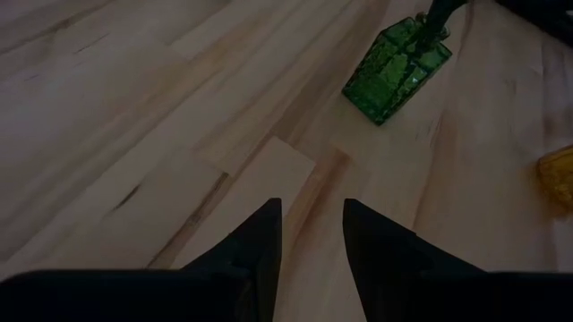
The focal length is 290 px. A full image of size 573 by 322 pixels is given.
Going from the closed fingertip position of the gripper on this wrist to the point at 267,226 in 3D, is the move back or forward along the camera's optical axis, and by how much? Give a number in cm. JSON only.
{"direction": "back", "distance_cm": 3.0}

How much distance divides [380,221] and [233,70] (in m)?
0.214

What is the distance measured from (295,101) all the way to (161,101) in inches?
4.37

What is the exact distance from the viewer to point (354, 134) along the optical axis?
0.865 ft

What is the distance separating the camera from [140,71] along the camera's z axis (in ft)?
0.749

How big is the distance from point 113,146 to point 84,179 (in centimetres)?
2.8

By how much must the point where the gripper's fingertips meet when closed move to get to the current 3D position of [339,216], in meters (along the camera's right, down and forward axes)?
(0.028, 0.021, 0.109)

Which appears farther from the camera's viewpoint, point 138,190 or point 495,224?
point 495,224

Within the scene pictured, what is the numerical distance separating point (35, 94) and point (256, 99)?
6.08 inches

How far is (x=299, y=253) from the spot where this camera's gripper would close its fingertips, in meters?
0.096

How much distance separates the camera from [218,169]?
0.208 m

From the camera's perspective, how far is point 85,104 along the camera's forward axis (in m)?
0.201

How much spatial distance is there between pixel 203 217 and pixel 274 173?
61 millimetres

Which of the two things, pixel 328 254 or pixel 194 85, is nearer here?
pixel 328 254

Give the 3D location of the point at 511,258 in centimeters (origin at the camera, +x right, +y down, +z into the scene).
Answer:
(19.4, 8.3, 24.9)

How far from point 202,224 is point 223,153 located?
5.6 centimetres

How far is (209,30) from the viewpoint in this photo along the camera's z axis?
0.273m

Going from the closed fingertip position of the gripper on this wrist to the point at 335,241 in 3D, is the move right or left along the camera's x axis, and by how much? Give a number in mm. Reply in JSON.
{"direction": "right", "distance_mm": 23}

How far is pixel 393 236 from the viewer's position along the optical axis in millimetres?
74

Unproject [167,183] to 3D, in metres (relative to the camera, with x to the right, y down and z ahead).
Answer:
(-0.080, 0.013, 0.192)

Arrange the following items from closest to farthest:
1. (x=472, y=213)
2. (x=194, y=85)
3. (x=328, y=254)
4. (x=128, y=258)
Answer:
(x=128, y=258) < (x=328, y=254) < (x=194, y=85) < (x=472, y=213)

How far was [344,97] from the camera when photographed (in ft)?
0.932

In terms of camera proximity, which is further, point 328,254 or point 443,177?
point 443,177

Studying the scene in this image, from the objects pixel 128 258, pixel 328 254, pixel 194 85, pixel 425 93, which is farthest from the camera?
pixel 425 93

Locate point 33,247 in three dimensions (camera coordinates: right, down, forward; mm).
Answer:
(-137, 45, 154)

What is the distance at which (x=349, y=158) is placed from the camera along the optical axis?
0.815ft

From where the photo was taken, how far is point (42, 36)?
218 mm
